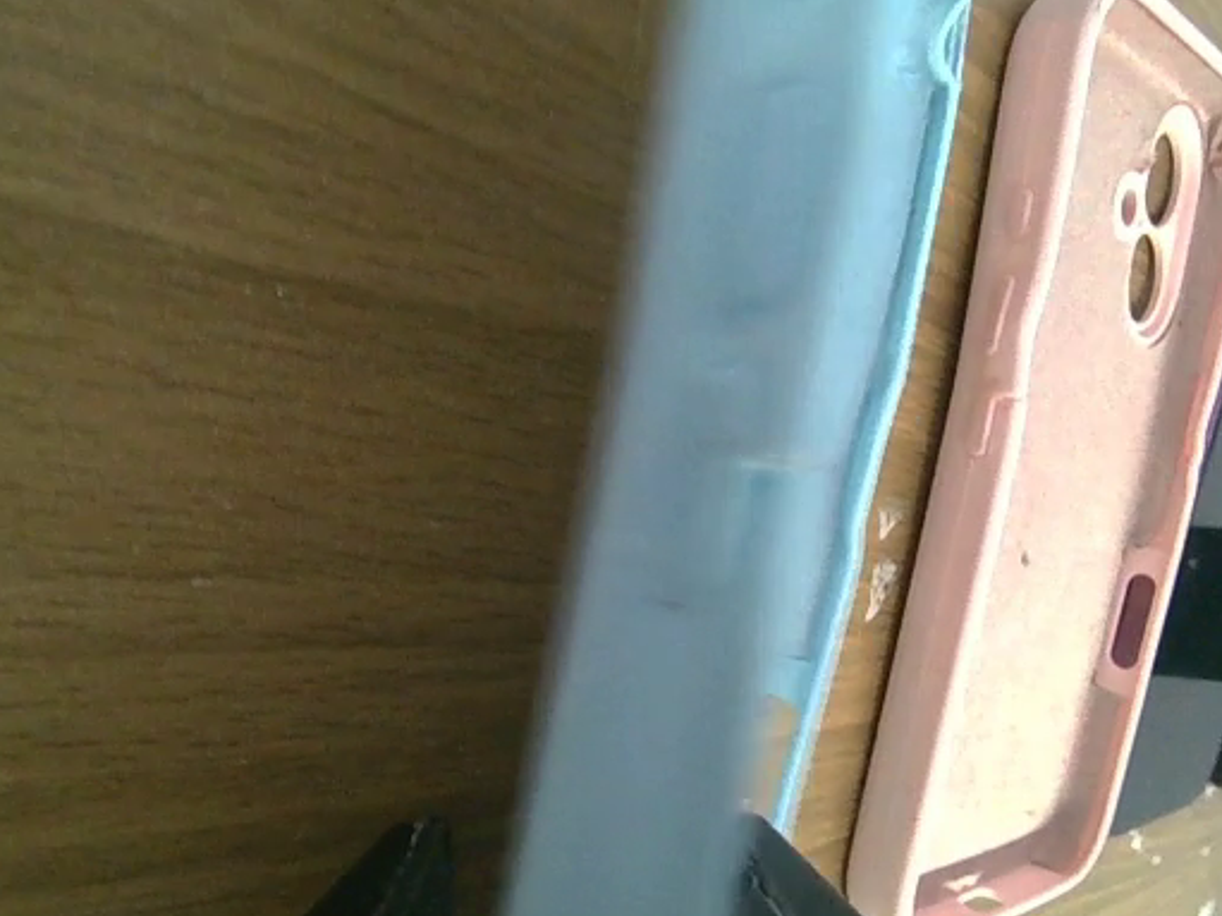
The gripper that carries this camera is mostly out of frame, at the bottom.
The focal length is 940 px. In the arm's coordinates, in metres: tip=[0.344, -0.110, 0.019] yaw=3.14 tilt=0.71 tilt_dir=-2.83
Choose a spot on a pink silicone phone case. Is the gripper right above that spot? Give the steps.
Pink silicone phone case: pixel (1084, 393)
Spot straight below the gripper: (575, 877)
Gap right in the image ~ 0.119 m
Gap up in the image ~ 0.040 m
Image right, in the arm's axes = (cos(yaw), sin(yaw)) = (cos(3.14), sin(3.14)) = (-1.000, 0.002)
Image up, in the arm's axes = (-sin(yaw), cos(yaw)) = (-0.002, -1.000)
Move = gap right * image right + gap up * image up = 0.119 * (-1.000, 0.002) + 0.040 * (-0.002, -1.000) = (-0.119, -0.040) m
Goal = tip + move = (0.344, -0.110) + (-0.119, -0.040) = (0.225, -0.150) m
Length of the move = sqrt((-0.119)**2 + (-0.040)**2) = 0.126 m
Lined up (within 0.02 m)? 0.126 >= 0.02, so no
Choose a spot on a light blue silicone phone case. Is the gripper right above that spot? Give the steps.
Light blue silicone phone case: pixel (807, 101)
Spot straight below the gripper: (575, 877)
Gap right in the image ~ 0.030 m
Gap up in the image ~ 0.076 m
Image right, in the arm's axes = (cos(yaw), sin(yaw)) = (cos(3.14), sin(3.14)) = (-1.000, 0.002)
Image up, in the arm's axes = (-sin(yaw), cos(yaw)) = (-0.002, -1.000)
Move = gap right * image right + gap up * image up = 0.030 * (-1.000, 0.002) + 0.076 * (-0.002, -1.000) = (-0.030, -0.076) m
Goal = tip + move = (0.344, -0.110) + (-0.030, -0.076) = (0.314, -0.186) m
Length of the move = sqrt((-0.030)**2 + (-0.076)**2) = 0.082 m
Lined up (within 0.02 m)? 0.082 >= 0.02, so no
